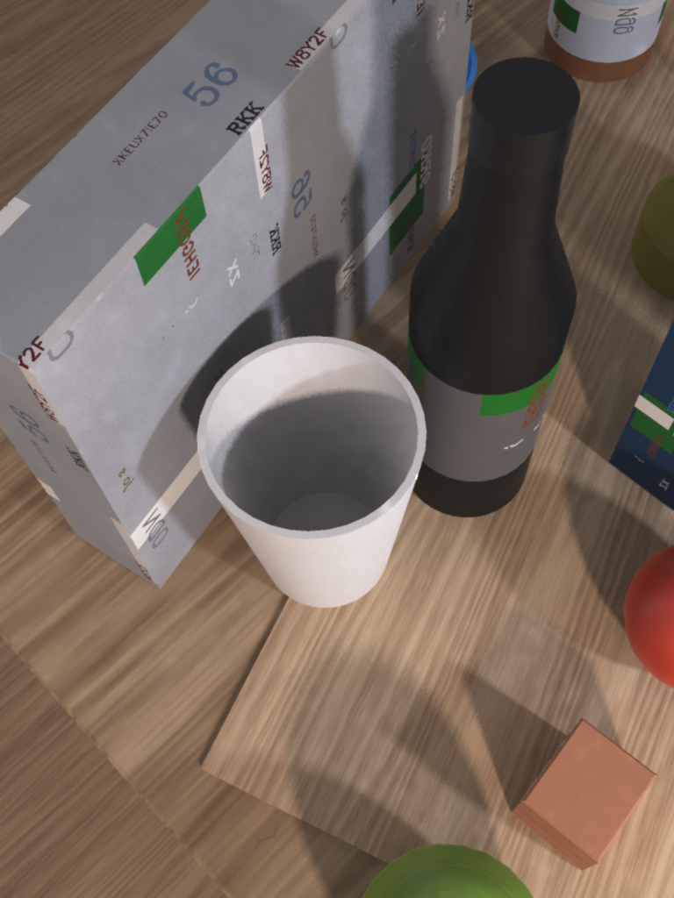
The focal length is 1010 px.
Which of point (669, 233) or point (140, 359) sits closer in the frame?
point (140, 359)

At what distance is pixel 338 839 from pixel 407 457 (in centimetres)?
16.2

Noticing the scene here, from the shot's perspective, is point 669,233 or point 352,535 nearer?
point 352,535

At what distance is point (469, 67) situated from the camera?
577mm

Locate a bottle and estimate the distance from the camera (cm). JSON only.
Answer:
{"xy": [495, 294], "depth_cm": 33.3}

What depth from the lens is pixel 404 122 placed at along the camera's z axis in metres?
0.447

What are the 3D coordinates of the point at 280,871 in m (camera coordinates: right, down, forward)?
(-0.023, 0.172, 0.410)

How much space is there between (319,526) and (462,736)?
0.114 metres

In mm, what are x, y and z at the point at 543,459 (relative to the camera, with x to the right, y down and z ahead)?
(100, 5, 487)

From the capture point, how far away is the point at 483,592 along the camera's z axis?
0.458m

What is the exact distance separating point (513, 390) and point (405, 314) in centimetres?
17.0

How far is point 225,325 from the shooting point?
0.391m

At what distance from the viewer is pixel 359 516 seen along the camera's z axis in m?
0.473

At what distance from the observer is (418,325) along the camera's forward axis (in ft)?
1.194

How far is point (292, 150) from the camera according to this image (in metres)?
0.368

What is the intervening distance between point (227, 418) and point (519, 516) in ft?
0.521

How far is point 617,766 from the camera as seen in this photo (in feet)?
1.267

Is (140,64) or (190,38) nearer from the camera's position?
(190,38)
